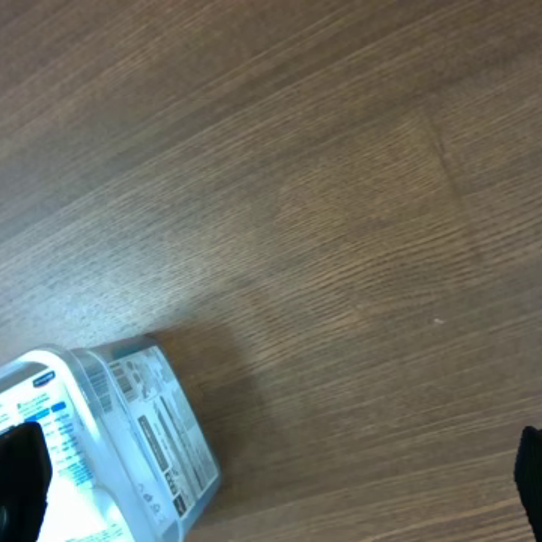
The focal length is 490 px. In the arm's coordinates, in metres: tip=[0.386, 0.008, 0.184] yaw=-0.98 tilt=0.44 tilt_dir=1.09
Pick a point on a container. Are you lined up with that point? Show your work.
Container: at (134, 487)
Spot straight below the gripper: (370, 316)
Offset right in the picture ≈ -0.104 m
Offset up in the picture ≈ -0.076 m
Picture right, in the arm's axes = (cos(yaw), sin(yaw)) = (cos(-0.98), sin(-0.98)) = (0.557, -0.830)
Picture up, in the arm's axes = (-sin(yaw), cos(yaw)) = (0.830, 0.557)
Move = offset right × picture right + offset up × picture up = -0.104 × (0.557, -0.830) + (-0.076) × (0.830, 0.557) = (-0.121, 0.044) m
Goal = tip + move = (0.386, 0.008) + (-0.121, 0.044) = (0.265, 0.052) m
Distance to move = √((-0.121)² + 0.044²) = 0.129 m
Lined up (within 0.02 m)? 0.129 ≥ 0.02, so no
